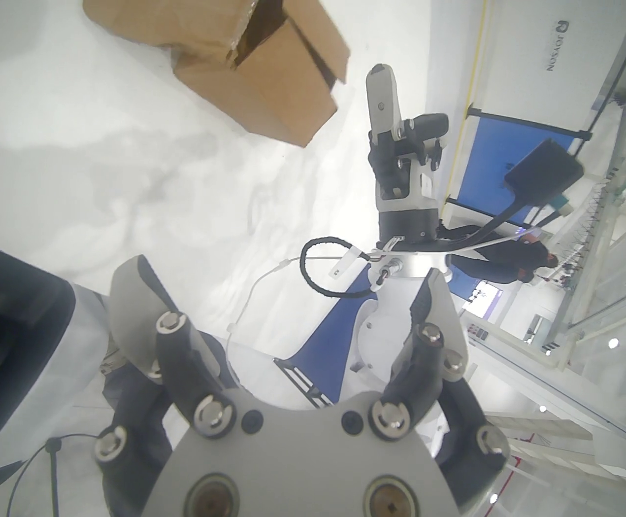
Input: Depth reading at the surface at 292,176?
A) 601 mm
B) 309 mm
Output: B
Input: What's the range from the camera to the surface at 436,371?
A) 105 mm
B) 75 mm
Output: B
Input: Judging from the image, how far is the surface at 505,272 from the surface at 162,108?
A) 8189 mm
B) 4472 mm
Output: B
